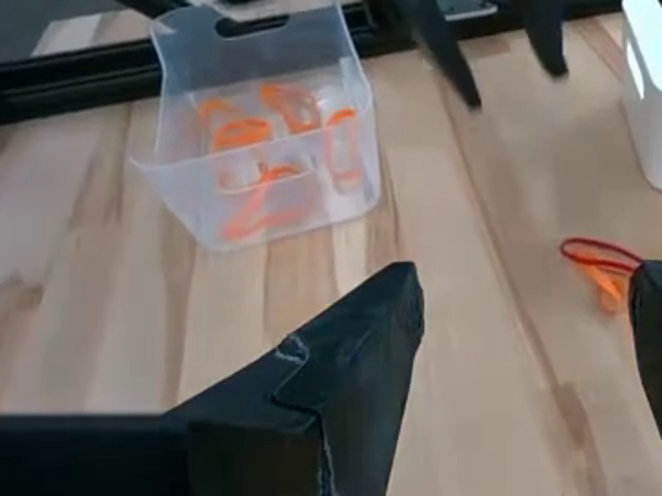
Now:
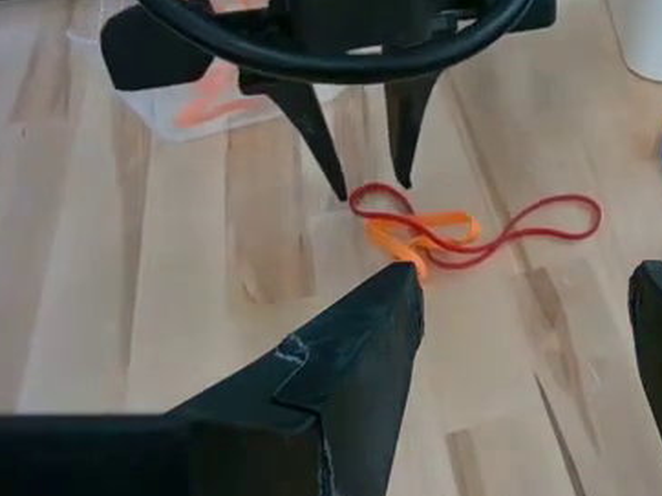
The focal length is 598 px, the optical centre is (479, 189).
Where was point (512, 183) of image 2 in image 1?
[538, 297]
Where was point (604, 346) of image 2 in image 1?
[632, 468]
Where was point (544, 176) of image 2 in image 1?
[568, 290]
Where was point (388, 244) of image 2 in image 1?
hidden
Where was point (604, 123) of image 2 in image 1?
[625, 237]
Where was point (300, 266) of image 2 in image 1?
hidden
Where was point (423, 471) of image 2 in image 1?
out of view
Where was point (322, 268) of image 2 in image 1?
hidden
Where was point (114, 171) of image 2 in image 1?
[160, 280]
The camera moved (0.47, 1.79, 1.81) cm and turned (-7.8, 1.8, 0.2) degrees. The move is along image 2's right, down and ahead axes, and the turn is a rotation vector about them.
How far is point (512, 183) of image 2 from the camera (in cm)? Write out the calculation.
In image 1: (538, 297)
Lens distortion: small
With the camera's turn undone = (538, 297) rotated by (7.8, -1.8, -0.2) degrees = (519, 214)
Parallax in y = 214 - 183 = 31 px
Pixels from centre = 214 - 189 = 25 px
Depth = (focal length * move down - pixels from centre * move ahead) / parallax = (598 * 1.79 - 25 * 1.81) / 31 = (1070.42 - 45.25) / 31 = 1025.17 / 31 = 33.1 cm
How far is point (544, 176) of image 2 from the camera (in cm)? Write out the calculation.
In image 1: (568, 290)
Lens distortion: small
With the camera's turn undone = (568, 290) rotated by (7.8, -1.8, -0.2) degrees = (548, 207)
Parallax in y = 207 - 176 = 31 px
Pixels from centre = 207 - 189 = 18 px
Depth = (focal length * move down - pixels from centre * move ahead) / parallax = (598 * 1.79 - 18 * 1.81) / 31 = (1070.42 - 32.58) / 31 = 1037.84 / 31 = 33.5 cm
